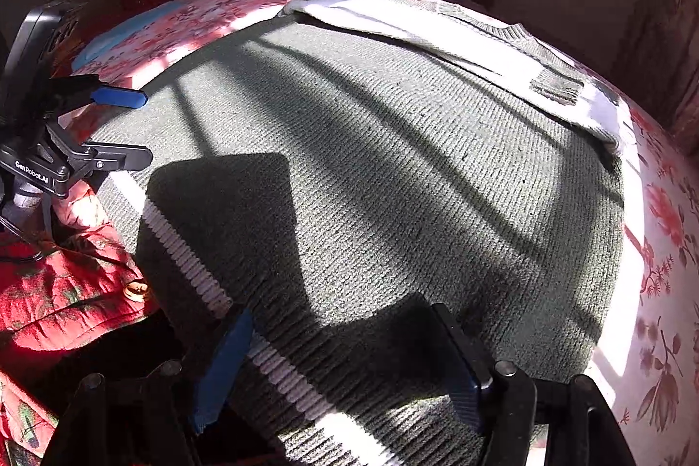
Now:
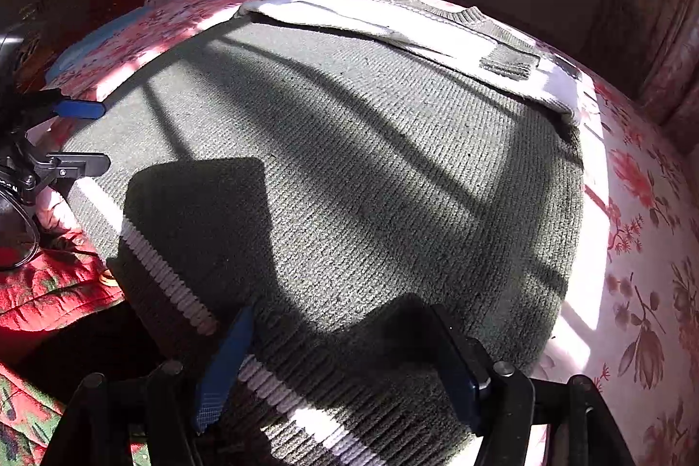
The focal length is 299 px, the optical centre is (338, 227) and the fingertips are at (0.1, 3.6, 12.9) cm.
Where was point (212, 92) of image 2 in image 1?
[243, 94]
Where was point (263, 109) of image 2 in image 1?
[296, 112]
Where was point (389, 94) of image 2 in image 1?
[446, 109]
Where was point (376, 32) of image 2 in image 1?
[427, 44]
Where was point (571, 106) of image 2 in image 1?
[615, 136]
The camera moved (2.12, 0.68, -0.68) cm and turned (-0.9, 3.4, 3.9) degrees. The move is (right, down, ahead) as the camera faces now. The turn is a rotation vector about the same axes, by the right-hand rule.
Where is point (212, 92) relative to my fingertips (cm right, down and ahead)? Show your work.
In image 1: (243, 94)
Lens distortion: too large to triangulate
Estimated depth ≈ 21.0 cm
Right of the camera ≈ -10.3 cm
Down from the camera ≈ -10.9 cm
From the fingertips = (right, down, depth) - fingertips = (-10.3, -10.9, 21.0) - (0.1, 3.6, 12.9) = (-10.4, -14.5, 8.1) cm
If I closed now, would that point be between the fingertips? no
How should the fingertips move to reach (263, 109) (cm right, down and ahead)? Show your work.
In image 1: (296, 112)
Lens distortion: too large to triangulate
Estimated depth ≈ 19.3 cm
Right of the camera ≈ -5.3 cm
Down from the camera ≈ -8.3 cm
From the fingertips = (right, down, depth) - fingertips = (-5.3, -8.3, 19.3) - (0.1, 3.6, 12.9) = (-5.4, -11.9, 6.4) cm
If I closed now, would that point be between the fingertips? no
